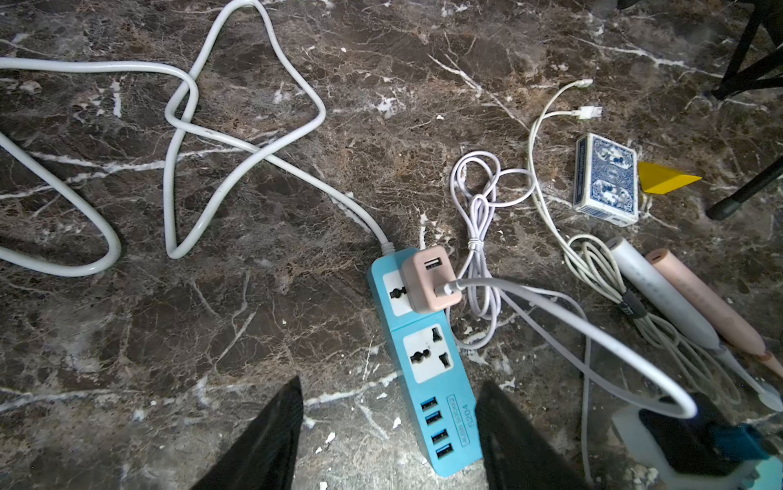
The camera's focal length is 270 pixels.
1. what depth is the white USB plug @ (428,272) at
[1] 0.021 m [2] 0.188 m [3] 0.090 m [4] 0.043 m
[2]
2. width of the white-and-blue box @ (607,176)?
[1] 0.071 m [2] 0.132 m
[1]
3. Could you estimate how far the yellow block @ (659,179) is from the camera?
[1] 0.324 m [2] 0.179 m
[1]
